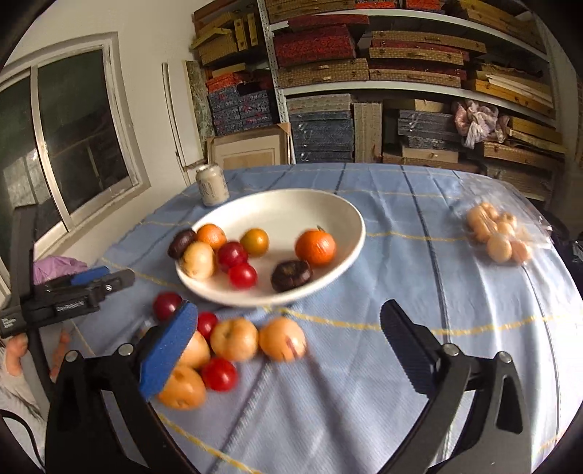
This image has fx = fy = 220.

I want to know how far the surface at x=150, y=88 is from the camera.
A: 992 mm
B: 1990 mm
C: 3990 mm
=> A
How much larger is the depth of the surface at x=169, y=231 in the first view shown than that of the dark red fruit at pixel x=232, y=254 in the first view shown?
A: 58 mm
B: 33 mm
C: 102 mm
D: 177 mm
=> D
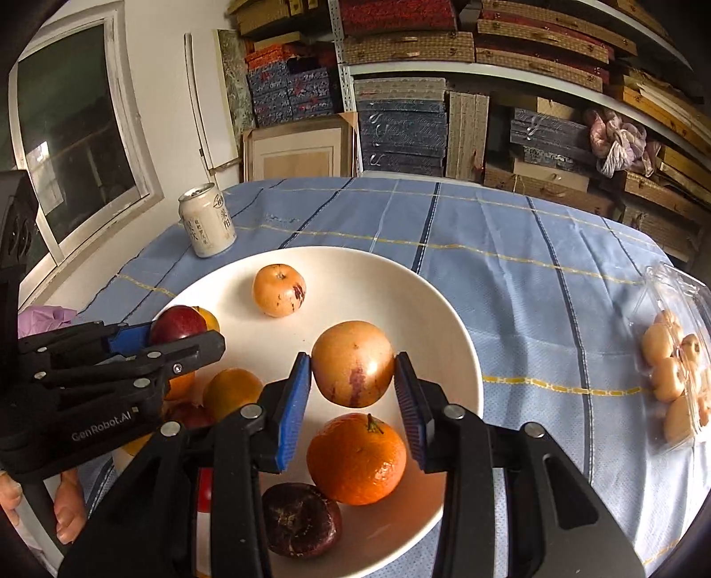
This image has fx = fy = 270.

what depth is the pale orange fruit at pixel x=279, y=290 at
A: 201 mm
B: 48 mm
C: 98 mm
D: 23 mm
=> A
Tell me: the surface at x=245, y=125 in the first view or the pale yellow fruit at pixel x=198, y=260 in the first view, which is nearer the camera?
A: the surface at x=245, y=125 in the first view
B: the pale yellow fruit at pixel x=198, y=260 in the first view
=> B
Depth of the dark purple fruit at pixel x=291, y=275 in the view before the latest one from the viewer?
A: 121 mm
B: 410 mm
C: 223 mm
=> C
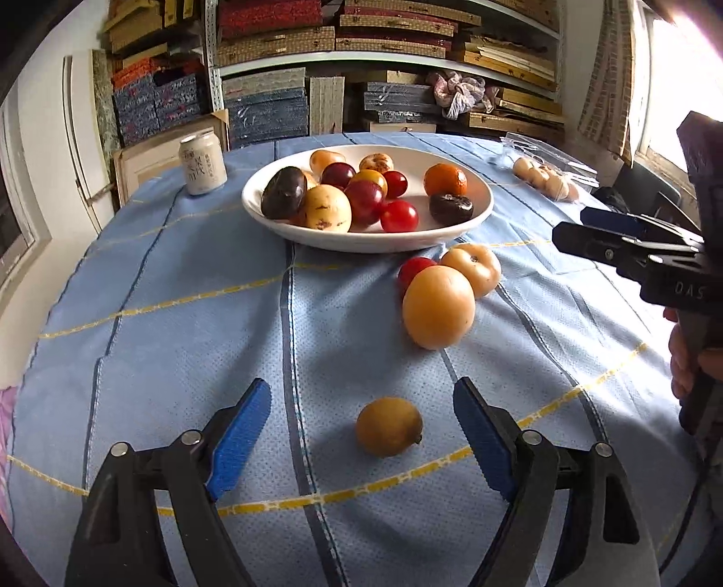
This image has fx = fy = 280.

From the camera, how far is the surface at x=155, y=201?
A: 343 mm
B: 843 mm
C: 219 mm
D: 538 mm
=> A
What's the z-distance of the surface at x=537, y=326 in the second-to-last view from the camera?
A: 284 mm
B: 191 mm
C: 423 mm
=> B
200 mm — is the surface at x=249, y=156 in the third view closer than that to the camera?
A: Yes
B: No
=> B
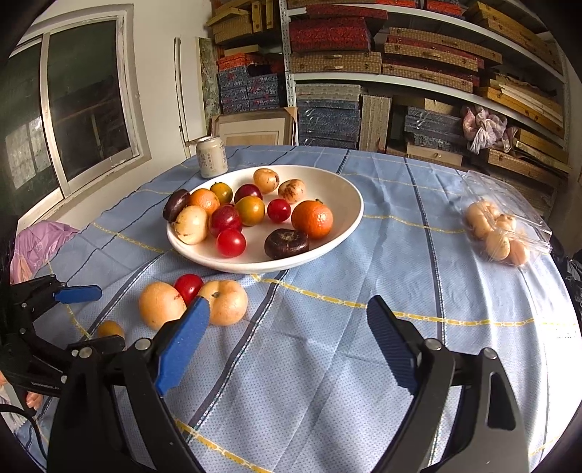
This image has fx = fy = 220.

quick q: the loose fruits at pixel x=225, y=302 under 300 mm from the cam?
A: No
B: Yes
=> B
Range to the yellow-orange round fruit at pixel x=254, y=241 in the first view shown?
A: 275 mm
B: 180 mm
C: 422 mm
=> A
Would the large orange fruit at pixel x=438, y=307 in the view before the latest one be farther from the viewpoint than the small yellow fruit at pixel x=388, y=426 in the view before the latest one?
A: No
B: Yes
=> B
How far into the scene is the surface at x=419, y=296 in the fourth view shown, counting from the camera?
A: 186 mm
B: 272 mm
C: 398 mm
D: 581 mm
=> A
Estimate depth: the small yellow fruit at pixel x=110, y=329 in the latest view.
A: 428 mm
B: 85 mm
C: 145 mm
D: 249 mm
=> C
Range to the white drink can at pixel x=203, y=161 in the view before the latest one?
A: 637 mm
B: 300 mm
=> B
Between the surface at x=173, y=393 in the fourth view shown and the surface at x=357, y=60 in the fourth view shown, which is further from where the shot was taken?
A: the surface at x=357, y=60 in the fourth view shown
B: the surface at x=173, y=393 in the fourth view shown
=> A
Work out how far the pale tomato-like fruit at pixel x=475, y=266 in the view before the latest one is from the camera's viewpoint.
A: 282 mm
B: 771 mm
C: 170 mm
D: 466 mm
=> C
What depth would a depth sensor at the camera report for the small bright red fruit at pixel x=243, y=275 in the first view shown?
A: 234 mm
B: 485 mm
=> A
